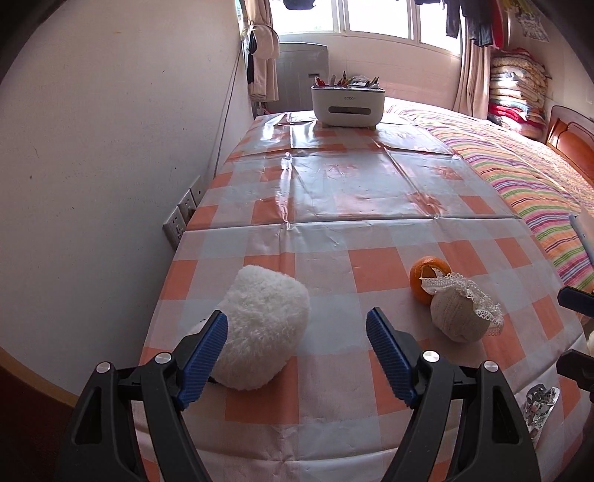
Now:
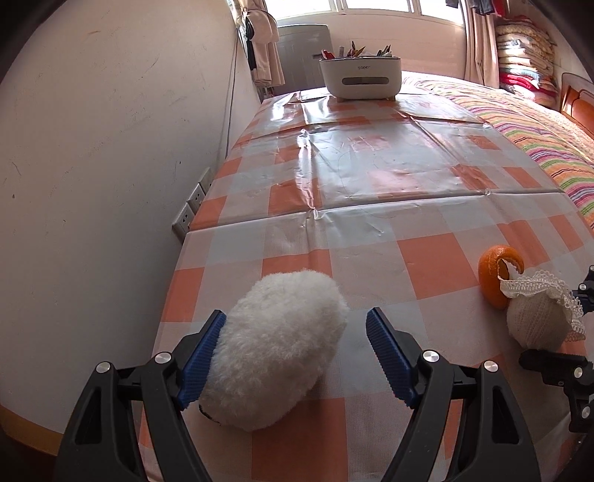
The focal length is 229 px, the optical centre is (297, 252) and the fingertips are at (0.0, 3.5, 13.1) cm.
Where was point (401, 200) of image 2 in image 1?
[358, 220]
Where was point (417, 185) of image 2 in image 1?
[374, 208]
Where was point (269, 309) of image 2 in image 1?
[249, 298]
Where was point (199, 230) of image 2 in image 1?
[194, 230]
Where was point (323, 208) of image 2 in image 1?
[294, 222]
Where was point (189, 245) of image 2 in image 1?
[185, 242]
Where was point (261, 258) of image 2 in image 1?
[243, 256]
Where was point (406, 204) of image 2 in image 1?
[361, 223]
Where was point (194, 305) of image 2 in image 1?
[188, 288]
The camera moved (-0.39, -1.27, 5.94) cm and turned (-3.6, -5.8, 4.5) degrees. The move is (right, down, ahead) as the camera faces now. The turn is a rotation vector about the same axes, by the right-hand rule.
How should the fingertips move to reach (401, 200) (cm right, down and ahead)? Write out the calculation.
In image 1: (358, 220)
Lens distortion: too large to triangulate
Estimated depth ~ 20.3 cm
Right of the camera ~ 10.3 cm
Down from the camera ~ -5.0 cm
From the fingertips = (right, down, depth) - fingertips = (10.3, -5.0, 20.3) - (0.0, 3.5, 13.1) = (10.3, -8.5, 7.2) cm
Between the fingers? no
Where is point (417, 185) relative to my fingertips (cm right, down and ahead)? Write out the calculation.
In image 1: (374, 208)
Lens distortion: too large to triangulate
Estimated depth ~ 21.4 cm
Right of the camera ~ 13.0 cm
Down from the camera ~ -7.2 cm
From the fingertips = (right, down, depth) - fingertips = (13.0, -7.2, 21.4) - (0.0, 3.5, 13.1) = (13.0, -10.7, 8.3) cm
Between the fingers? no
